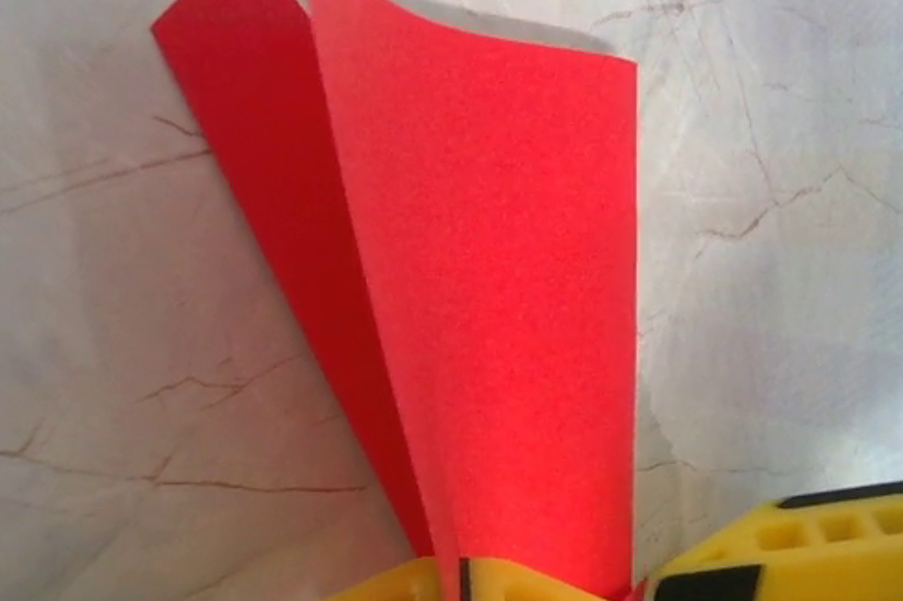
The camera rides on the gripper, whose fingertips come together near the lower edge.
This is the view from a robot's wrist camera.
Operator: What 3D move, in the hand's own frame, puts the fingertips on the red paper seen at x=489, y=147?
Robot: right by 0.4 centimetres / up by 4.8 centimetres / forward by 4.2 centimetres
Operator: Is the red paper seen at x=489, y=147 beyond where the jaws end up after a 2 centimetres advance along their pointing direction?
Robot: yes
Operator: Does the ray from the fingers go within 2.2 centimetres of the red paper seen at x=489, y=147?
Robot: no
